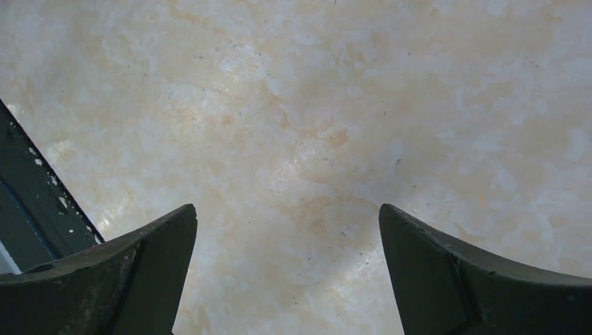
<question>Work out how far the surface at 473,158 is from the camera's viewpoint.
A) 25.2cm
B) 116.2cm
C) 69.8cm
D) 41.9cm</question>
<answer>A</answer>
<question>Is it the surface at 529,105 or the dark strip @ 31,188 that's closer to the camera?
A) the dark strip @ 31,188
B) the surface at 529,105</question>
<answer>B</answer>
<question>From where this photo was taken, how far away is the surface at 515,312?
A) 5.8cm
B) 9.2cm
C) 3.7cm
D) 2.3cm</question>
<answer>A</answer>
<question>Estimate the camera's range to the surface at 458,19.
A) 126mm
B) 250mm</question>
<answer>B</answer>
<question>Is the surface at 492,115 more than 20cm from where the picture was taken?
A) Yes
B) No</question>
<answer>A</answer>
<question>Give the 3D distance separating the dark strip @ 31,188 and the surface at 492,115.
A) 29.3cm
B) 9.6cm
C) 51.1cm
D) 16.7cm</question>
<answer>C</answer>
